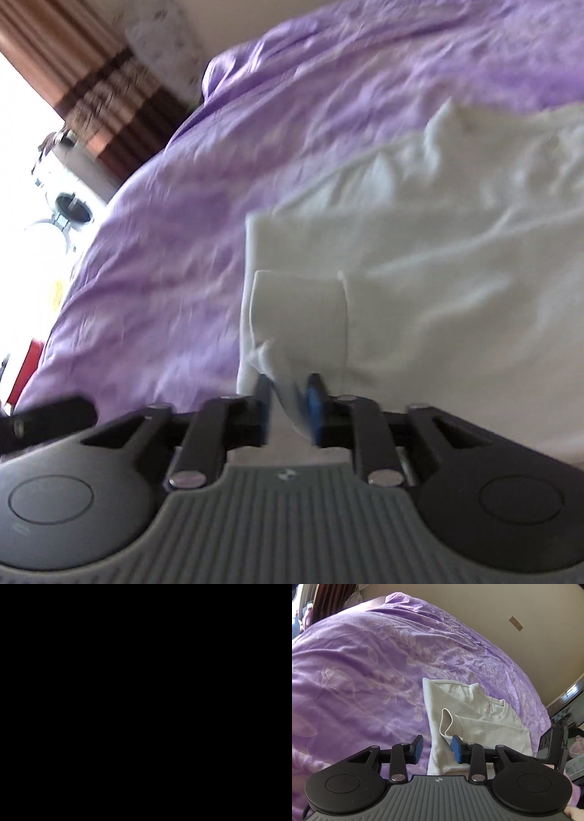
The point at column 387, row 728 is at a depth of 220 mm.
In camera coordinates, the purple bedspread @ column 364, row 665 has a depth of 243 mm.
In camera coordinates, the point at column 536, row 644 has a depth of 1594 mm.
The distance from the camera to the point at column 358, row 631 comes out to 249 mm.
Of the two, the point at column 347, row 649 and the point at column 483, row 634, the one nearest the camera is the point at column 347, row 649.
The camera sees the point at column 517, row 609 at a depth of 1276 mm.
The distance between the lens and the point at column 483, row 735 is 351 mm.
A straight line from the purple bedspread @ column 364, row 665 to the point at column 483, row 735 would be 338 mm long.
